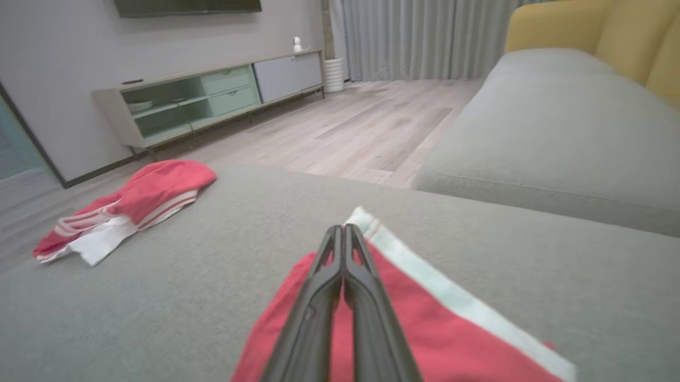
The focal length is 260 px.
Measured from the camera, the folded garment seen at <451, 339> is 12.7 centimeters away.
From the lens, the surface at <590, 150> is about 43.8 centimeters away.
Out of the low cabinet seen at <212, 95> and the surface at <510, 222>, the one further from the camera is the low cabinet seen at <212, 95>.
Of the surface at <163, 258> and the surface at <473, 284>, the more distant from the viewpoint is the surface at <163, 258>.
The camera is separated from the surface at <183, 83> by 182.7 centimeters.
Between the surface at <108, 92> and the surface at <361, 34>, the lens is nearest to the surface at <108, 92>.
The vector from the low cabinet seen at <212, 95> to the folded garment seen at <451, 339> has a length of 225.5 centimeters.
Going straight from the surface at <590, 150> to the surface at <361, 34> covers 379.9 centimeters.
